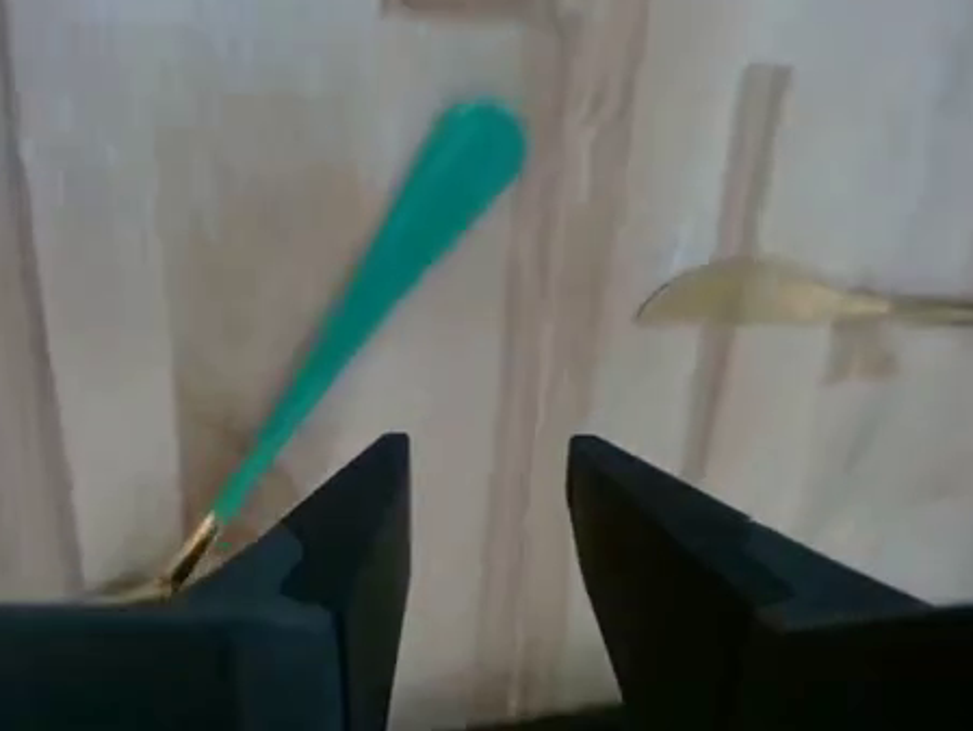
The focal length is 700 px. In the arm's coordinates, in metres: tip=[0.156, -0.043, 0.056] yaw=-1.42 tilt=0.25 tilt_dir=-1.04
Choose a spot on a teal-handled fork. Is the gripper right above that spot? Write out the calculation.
Teal-handled fork: pixel (369, 302)
Where the gripper would land: (417, 362)
Offset right in the image: about -0.012 m
Offset up in the image: about 0.016 m
Image right, in the arm's axes = (cos(yaw), sin(yaw)) = (cos(-1.42), sin(-1.42)) = (0.150, -0.989)
Image up, in the arm's axes = (-sin(yaw), cos(yaw)) = (0.989, 0.150)
Move = offset right * image right + offset up * image up = -0.012 * (0.150, -0.989) + 0.016 * (0.989, 0.150) = (0.014, 0.014) m
Target = tip + move = (0.156, -0.043) + (0.014, 0.014) = (0.170, -0.029) m
Distance to move = sqrt(0.014^2 + 0.014^2) = 0.01980 m
Lined up (within 0.02 m)? 0.01980 < 0.02, so yes
